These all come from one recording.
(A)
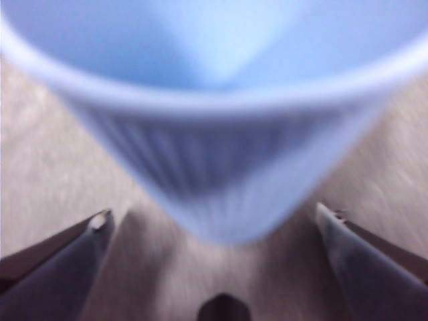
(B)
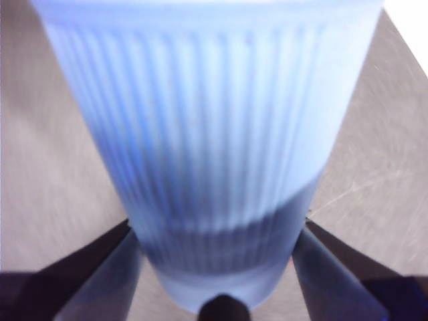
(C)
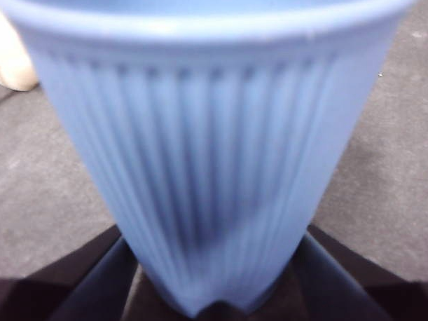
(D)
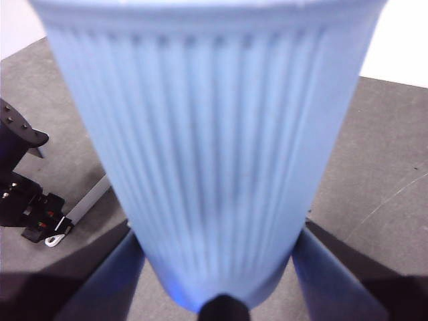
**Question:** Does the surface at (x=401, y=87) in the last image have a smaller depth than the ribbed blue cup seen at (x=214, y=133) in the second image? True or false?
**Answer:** false

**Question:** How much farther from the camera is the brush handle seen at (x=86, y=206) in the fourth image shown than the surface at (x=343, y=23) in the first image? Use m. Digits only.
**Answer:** 0.378

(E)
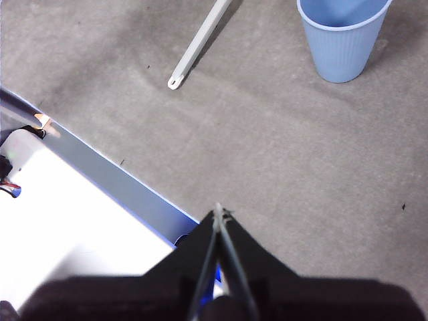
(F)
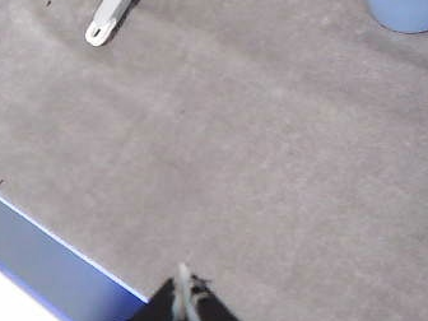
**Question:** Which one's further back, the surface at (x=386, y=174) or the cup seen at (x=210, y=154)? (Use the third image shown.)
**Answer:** surface at (x=386, y=174)

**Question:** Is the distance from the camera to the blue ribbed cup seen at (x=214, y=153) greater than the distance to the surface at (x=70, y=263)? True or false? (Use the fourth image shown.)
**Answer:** false

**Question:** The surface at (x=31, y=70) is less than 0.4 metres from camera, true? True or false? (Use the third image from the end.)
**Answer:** false

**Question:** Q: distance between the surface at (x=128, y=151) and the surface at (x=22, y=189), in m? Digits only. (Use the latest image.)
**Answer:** 0.084

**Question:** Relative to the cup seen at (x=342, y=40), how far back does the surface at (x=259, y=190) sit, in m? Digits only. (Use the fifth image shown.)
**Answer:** 0.066

